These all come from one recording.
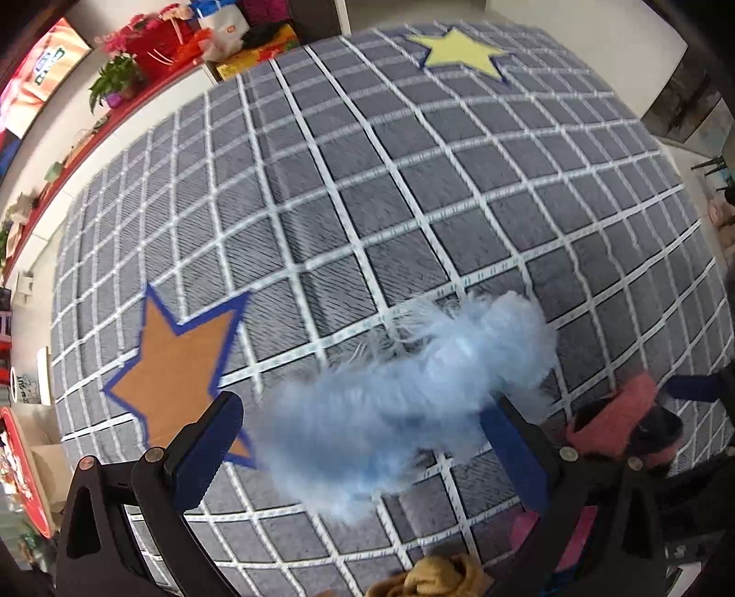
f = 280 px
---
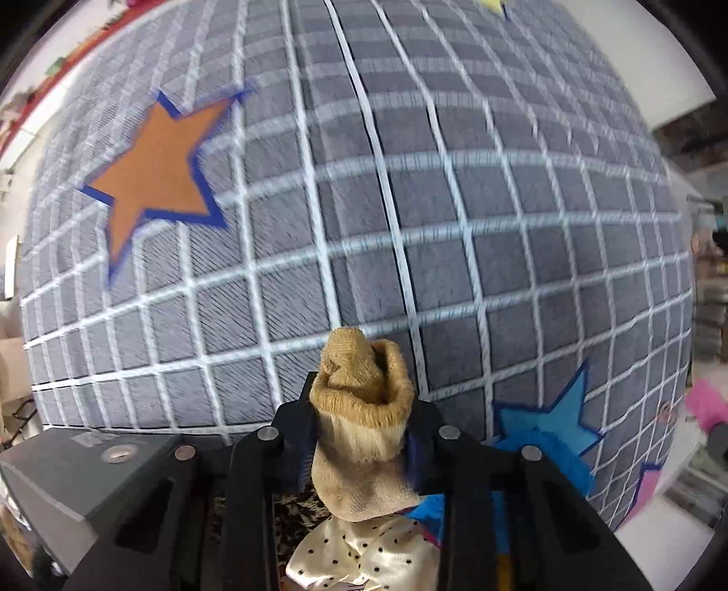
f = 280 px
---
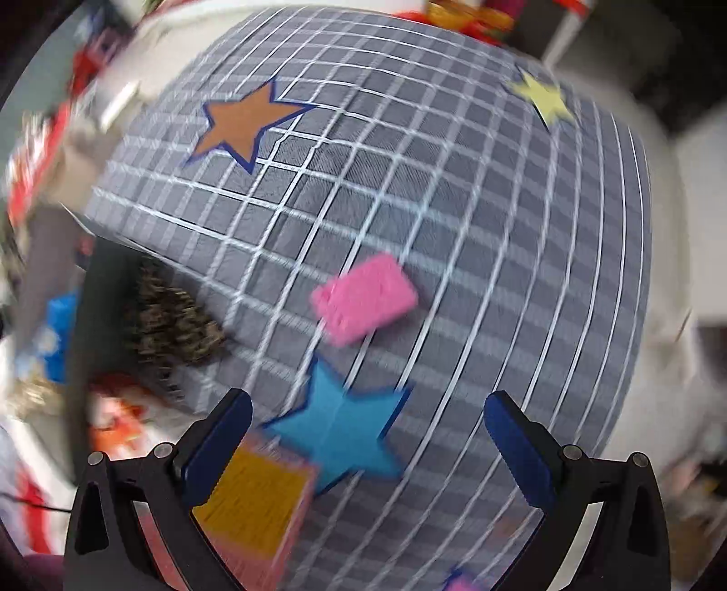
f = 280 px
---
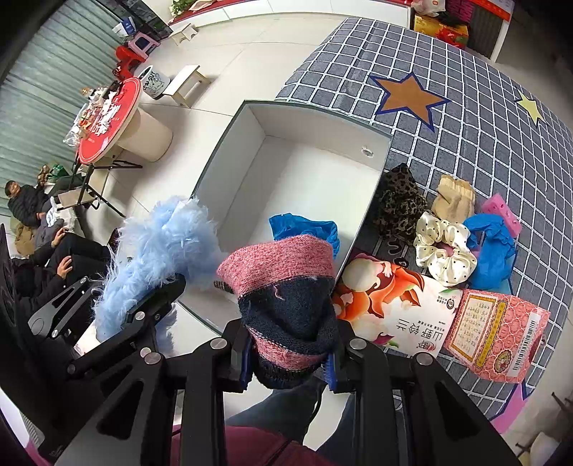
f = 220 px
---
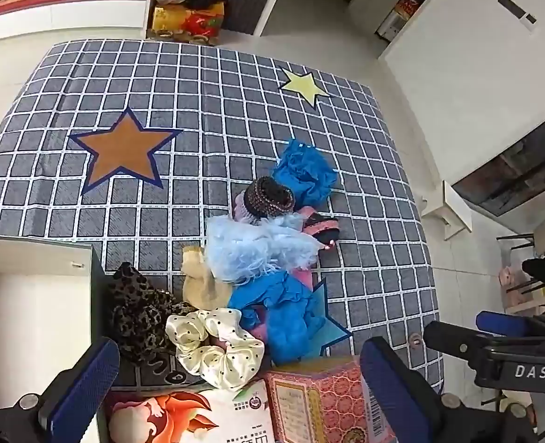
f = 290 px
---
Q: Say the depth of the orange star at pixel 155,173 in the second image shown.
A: 118 mm
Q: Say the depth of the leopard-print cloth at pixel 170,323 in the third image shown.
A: 192 mm
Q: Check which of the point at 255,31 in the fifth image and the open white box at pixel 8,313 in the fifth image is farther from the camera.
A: The point at 255,31 in the fifth image
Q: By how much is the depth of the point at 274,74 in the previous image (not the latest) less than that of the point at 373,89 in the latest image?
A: 862 mm
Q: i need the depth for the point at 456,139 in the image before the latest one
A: 258 mm
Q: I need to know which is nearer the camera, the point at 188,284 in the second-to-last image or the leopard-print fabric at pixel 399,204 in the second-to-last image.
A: The point at 188,284 in the second-to-last image
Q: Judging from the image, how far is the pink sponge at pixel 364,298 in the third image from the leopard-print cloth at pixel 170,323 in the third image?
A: 163 mm
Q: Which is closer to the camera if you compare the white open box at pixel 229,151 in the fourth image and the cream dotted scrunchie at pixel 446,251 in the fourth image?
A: The cream dotted scrunchie
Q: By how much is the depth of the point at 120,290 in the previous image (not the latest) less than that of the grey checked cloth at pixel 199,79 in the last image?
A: 340 mm
